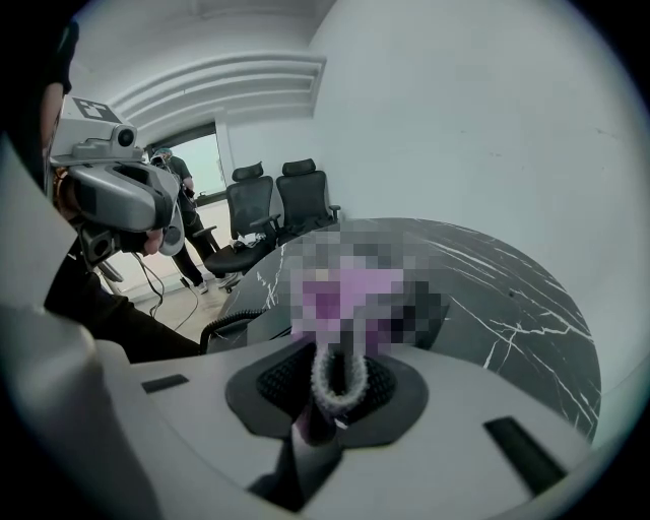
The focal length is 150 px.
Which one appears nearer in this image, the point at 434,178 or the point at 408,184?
the point at 434,178

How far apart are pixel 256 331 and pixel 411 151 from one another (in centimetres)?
87.0

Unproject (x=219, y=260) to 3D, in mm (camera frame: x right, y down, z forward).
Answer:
(-833, 15, 1036)

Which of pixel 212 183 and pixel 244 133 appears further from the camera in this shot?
pixel 212 183

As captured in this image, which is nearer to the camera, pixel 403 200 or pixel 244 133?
pixel 403 200

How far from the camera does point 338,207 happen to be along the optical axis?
50.62 inches

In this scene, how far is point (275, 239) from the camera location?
1.277 m

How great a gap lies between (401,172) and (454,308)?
2.414ft

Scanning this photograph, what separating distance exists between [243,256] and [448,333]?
120.4cm

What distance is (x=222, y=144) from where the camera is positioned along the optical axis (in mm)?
1181

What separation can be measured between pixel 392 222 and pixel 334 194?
1.054 m

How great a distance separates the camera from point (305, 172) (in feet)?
4.839

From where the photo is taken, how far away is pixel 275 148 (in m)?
1.386

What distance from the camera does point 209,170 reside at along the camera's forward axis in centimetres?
145.2

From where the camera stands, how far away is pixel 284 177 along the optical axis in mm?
1463

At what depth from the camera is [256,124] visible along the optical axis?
1210mm

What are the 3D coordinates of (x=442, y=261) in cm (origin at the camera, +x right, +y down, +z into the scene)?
(25.2, 0.6, 29.6)
